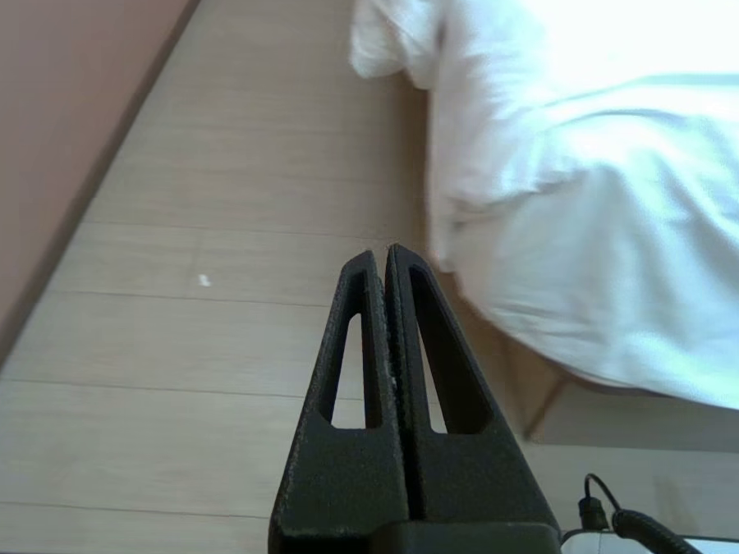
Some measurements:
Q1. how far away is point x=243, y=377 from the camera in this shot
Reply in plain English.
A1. Depth: 34.6 inches.

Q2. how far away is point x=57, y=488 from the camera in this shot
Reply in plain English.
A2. Maybe 28.6 inches.

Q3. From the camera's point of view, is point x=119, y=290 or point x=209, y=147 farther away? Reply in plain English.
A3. Point x=209, y=147 is deeper.

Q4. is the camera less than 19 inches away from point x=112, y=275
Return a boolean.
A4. False

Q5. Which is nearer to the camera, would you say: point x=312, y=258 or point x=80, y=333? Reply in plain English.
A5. Point x=80, y=333, it seems.

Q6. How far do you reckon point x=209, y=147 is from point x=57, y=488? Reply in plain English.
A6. The distance is about 33.4 inches.

